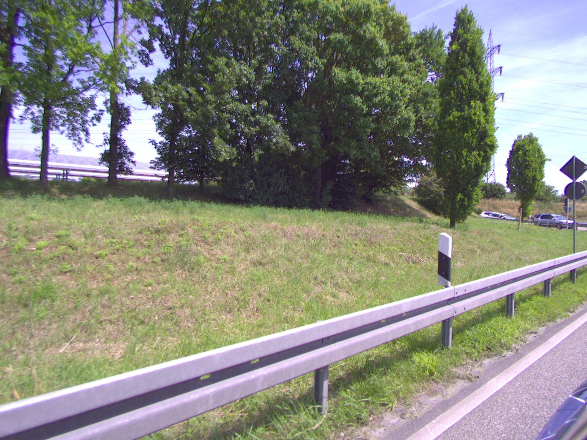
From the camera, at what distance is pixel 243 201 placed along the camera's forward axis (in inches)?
666

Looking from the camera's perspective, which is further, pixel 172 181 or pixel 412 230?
pixel 172 181

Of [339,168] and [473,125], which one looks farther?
[339,168]

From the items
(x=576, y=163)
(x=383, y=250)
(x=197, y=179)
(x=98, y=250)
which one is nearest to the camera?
(x=98, y=250)

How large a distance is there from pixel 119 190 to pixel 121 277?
35.1 feet

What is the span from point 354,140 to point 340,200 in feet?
19.3

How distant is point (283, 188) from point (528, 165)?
2529 centimetres

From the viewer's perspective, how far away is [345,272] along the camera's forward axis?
318 inches

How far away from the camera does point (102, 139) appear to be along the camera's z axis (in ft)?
50.9

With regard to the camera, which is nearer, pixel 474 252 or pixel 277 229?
pixel 277 229

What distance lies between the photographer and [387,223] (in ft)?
45.9

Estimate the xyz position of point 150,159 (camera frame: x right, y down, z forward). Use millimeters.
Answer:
(-5875, -2389, 14800)

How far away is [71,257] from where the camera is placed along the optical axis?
5974 mm

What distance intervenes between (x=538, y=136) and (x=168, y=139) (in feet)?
104

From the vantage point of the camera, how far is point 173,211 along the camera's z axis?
10.1m

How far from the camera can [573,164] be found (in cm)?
1227

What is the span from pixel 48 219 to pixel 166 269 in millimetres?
2863

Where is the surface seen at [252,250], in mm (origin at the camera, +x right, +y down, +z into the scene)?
(-912, 652, 8043)

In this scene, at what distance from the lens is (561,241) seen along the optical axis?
63.1 feet

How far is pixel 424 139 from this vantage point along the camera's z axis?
2061 centimetres

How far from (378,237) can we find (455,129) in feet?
25.3

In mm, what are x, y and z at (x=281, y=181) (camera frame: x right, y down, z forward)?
(-571, -1775, 17465)

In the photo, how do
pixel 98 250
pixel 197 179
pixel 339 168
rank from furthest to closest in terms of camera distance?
pixel 339 168 > pixel 197 179 > pixel 98 250
